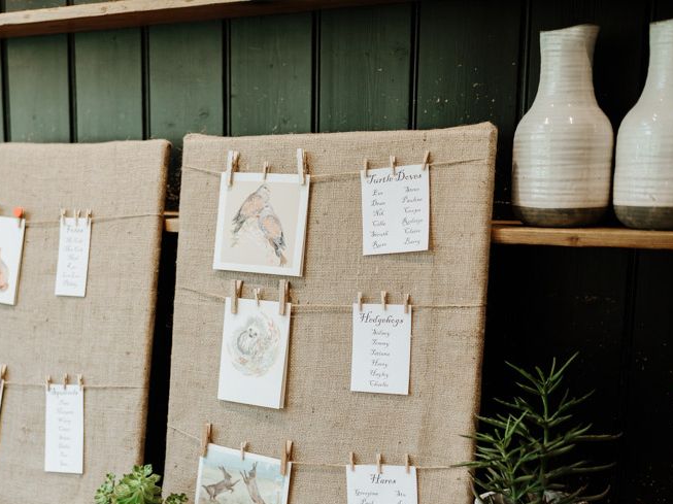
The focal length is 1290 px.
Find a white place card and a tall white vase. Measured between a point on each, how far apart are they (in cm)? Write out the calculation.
White place card: pixel (255, 354), depth ≈ 205.2 cm
Tall white vase: pixel (564, 139), depth ≈ 184.7 cm
Offset in the image plane ≈ 54.6 cm
Depth offset = 205.2 − 184.7 = 20.5 cm
Straight-line distance = √(offset in the image plane² + depth offset²) = √(54.6² + 20.5²) = 58.3 cm
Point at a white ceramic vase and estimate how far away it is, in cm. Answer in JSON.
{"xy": [660, 136], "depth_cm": 178.3}
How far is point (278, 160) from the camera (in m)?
2.038
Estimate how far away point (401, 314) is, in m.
1.958
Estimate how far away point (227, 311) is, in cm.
207.4
